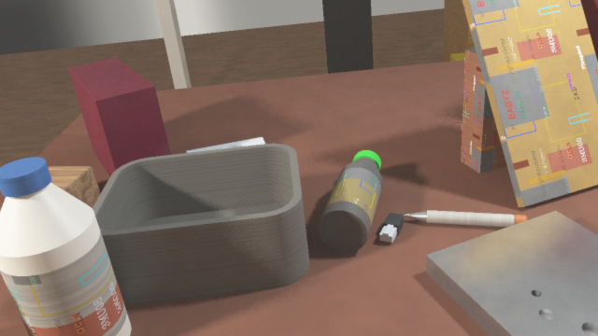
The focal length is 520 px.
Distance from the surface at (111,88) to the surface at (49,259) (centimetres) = 29.0
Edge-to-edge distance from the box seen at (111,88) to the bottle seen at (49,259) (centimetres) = 18.7
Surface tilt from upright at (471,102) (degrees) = 0
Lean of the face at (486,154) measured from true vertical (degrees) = 0
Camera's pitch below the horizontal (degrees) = 27
